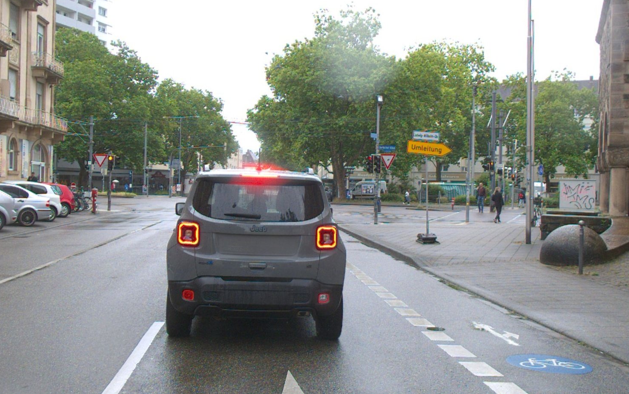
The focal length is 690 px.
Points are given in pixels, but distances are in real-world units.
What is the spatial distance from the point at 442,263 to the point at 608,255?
3.22 m

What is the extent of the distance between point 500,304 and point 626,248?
639 cm

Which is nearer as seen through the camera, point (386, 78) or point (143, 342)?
point (143, 342)

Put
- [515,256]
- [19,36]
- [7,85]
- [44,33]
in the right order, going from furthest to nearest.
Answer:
[44,33] → [19,36] → [7,85] → [515,256]

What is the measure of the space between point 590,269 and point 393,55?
2446 inches

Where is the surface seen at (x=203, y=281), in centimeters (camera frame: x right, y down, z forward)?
(-102, 74, 636)

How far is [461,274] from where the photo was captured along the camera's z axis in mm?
12939

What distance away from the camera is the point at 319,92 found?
73064 millimetres

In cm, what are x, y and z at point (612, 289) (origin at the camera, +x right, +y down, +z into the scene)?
(461, 137, 1092)

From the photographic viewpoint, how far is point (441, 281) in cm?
1208

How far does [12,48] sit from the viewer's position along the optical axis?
3652 centimetres

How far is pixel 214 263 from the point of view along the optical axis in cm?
634

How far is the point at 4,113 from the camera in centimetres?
3747

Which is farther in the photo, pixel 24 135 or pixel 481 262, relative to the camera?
pixel 24 135

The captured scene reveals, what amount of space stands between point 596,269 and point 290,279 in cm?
855

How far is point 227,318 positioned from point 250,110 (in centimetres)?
7252

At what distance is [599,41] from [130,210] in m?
28.6

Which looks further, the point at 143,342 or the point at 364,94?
the point at 364,94

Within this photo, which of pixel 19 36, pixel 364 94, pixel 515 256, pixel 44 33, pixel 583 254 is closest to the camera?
pixel 583 254

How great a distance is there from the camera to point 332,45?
74460mm

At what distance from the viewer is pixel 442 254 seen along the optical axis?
1572 centimetres

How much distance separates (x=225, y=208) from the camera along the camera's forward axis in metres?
6.52

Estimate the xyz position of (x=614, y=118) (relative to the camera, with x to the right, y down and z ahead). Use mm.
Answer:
(8196, -2051, 19197)
